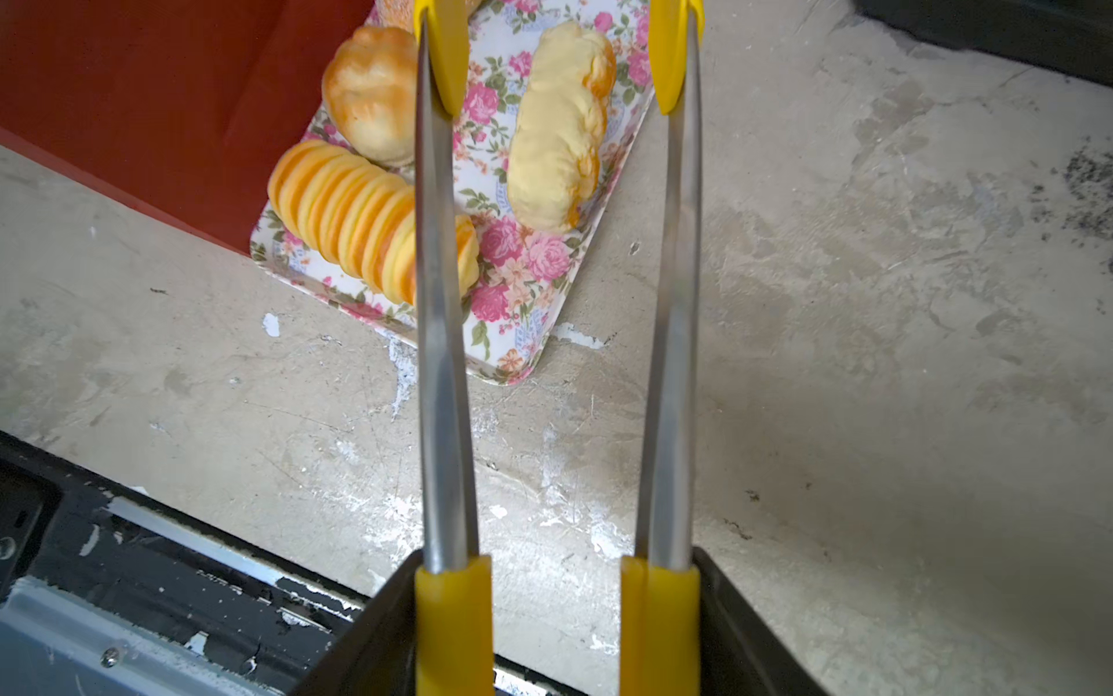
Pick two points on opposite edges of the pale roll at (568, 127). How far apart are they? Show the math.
True size ~ 5.1 cm
Edges: (516, 119), (604, 134)
Size in the image = sqrt((604 - 516)**2 + (134 - 119)**2) = 89 px
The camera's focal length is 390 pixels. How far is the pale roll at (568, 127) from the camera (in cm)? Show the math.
Distance = focal length * true size / size in the image = 390 * 5.1 / 89 = 22.3 cm
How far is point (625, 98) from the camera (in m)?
0.277
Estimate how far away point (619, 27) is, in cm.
28.5
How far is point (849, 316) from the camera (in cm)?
24.8
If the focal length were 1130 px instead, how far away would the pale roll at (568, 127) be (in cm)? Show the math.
Distance = focal length * true size / size in the image = 1130 * 5.1 / 89 = 64.8 cm
